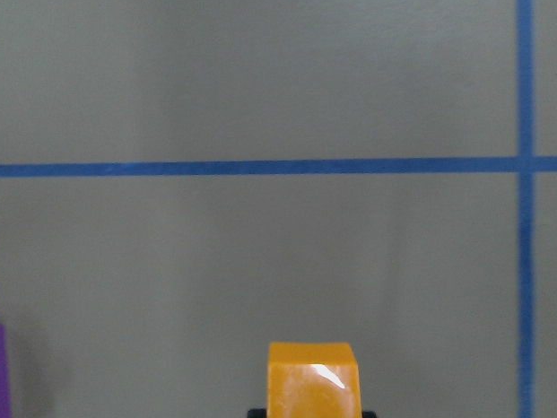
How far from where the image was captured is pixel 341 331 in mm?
290

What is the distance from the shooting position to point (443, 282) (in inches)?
11.04

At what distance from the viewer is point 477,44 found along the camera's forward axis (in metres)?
0.271

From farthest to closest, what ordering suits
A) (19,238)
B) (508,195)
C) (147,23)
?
(19,238)
(147,23)
(508,195)

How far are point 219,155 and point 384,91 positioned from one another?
4.79 inches

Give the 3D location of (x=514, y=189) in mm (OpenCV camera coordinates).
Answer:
(155, -13, 273)

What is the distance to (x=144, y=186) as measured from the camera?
0.994 ft

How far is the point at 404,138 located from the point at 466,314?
12.6 centimetres

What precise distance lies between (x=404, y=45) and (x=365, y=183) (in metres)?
0.095

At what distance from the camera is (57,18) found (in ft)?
1.003

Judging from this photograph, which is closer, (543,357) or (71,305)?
(543,357)

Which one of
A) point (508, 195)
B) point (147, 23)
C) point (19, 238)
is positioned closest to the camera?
point (508, 195)

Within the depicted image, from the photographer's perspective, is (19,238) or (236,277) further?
(19,238)

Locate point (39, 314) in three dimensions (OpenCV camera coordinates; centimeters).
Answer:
(-18.4, 8.1, 31.9)

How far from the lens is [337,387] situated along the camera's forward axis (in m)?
0.138

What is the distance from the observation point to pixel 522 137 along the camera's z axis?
0.271 meters

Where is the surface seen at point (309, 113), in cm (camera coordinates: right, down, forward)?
(2.2, -6.6, 28.6)

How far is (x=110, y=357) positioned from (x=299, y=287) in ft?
0.501

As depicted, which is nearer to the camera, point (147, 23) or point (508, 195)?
point (508, 195)

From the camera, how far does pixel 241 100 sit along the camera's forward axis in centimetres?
29.2

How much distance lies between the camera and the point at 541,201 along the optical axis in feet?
0.890

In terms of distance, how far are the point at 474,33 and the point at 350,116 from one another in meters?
0.095

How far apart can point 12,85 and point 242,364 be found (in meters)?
0.271
